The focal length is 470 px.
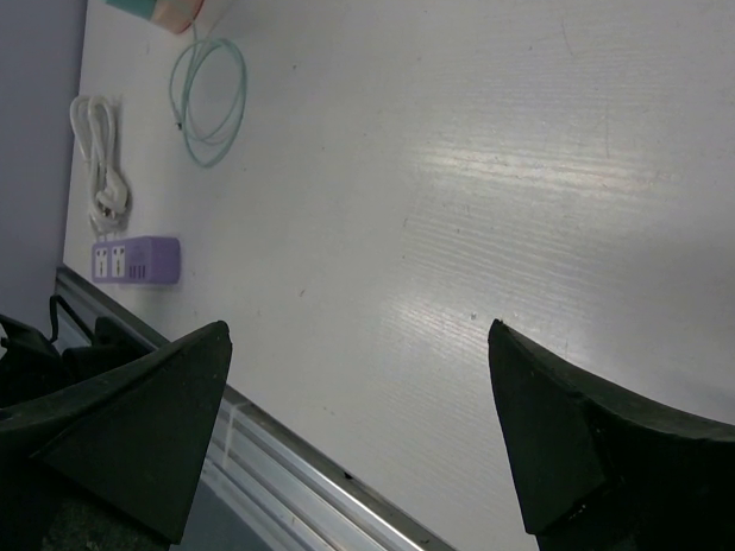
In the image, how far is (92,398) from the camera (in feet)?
0.28

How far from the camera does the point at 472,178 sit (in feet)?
0.88

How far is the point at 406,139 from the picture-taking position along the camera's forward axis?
0.980ft

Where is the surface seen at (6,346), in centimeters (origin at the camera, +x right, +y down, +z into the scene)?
(-34.2, 6.7, 44.1)

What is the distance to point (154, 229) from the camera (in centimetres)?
52.7

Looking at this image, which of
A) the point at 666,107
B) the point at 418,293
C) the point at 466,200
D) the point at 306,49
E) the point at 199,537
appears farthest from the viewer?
the point at 199,537

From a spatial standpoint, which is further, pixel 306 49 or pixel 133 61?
pixel 133 61

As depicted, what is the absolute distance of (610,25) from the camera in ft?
0.72

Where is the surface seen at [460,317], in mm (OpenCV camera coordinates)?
(55, 25, 272)

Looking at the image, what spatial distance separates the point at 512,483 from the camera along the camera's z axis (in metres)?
0.25

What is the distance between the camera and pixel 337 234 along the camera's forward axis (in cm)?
33.8

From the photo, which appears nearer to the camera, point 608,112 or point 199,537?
point 608,112

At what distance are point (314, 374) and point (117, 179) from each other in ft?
1.28

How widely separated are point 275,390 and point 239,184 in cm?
18.3

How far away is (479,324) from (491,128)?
0.363 ft

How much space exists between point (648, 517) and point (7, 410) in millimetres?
101

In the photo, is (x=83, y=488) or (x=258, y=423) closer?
(x=83, y=488)

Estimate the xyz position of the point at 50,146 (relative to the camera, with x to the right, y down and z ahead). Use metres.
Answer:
(-0.470, -0.192, 0.690)

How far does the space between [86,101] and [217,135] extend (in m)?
0.26

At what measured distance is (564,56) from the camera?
23.4cm

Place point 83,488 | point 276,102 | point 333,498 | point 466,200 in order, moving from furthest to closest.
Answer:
point 276,102 > point 333,498 > point 466,200 > point 83,488

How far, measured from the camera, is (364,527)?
0.32 metres

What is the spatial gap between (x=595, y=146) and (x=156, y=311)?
469 mm
